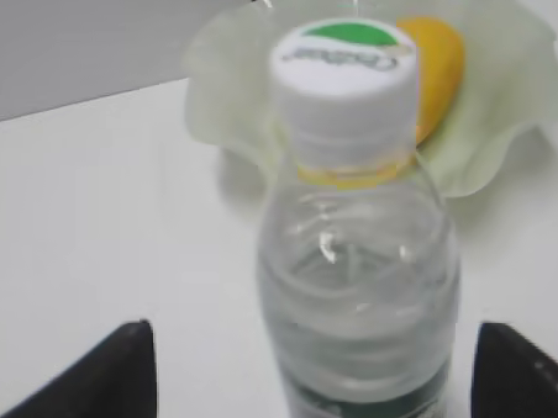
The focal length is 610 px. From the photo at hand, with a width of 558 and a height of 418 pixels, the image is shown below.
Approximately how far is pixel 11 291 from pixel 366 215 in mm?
236

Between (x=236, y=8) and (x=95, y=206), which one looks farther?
(x=236, y=8)

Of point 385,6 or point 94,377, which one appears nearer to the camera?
point 94,377

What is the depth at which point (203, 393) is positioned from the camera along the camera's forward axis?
0.865 ft

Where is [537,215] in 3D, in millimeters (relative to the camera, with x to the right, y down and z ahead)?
(131, 3, 306)

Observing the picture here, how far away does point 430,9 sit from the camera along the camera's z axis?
0.381m

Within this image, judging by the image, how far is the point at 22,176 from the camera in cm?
38.0

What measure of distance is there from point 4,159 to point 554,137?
0.336m

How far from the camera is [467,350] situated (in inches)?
10.27

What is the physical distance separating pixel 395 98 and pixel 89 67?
13.38 inches

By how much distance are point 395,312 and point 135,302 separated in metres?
0.180

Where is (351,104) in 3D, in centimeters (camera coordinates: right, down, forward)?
(1.4, -2.0, 11.7)

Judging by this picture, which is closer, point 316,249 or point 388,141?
point 388,141

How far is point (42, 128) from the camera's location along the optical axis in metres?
0.412

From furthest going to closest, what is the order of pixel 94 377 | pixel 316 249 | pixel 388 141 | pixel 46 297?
pixel 46 297 > pixel 316 249 > pixel 388 141 > pixel 94 377

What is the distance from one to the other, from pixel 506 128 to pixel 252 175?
14.2cm

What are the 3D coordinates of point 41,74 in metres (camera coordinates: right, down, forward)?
(-0.158, -0.089, 0.410)

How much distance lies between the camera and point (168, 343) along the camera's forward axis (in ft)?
0.929

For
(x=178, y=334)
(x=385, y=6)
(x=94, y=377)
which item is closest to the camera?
(x=94, y=377)

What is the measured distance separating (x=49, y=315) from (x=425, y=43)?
241 millimetres

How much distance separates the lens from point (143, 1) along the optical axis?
0.394m

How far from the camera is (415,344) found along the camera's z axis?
162 millimetres

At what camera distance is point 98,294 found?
12.14 inches
